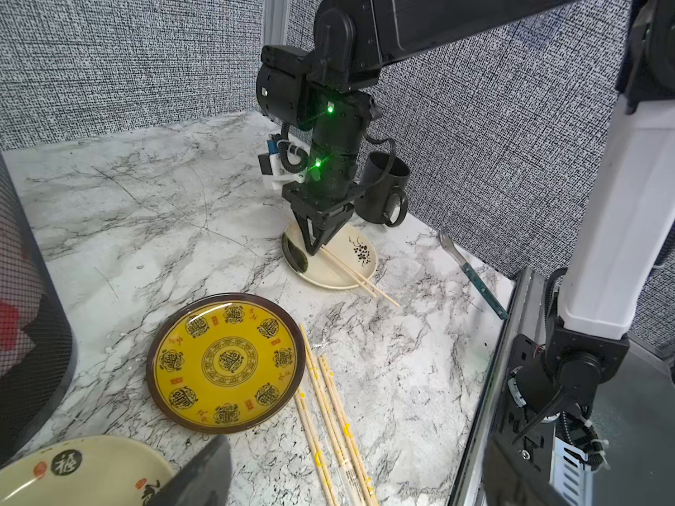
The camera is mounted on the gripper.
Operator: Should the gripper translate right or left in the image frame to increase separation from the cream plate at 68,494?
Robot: right
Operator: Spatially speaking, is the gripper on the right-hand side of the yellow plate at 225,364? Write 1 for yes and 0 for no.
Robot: 1
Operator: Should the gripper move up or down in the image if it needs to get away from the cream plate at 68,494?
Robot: up
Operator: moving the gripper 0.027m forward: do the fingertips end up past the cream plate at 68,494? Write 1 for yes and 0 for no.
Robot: 0
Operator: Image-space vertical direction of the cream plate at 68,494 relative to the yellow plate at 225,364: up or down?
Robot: down
